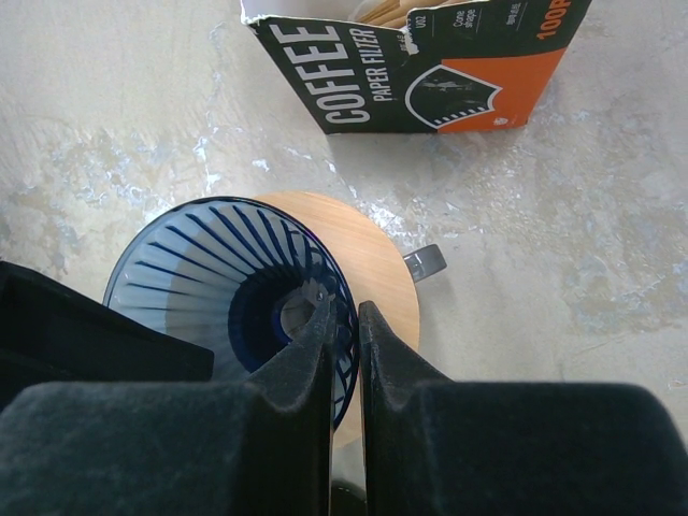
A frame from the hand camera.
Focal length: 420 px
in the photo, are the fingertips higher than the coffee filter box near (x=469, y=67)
No.
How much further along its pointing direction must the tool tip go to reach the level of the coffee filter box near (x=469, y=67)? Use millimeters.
The coffee filter box near (x=469, y=67): 113 millimeters.
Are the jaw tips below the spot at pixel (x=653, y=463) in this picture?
No.
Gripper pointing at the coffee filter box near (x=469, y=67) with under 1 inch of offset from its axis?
no
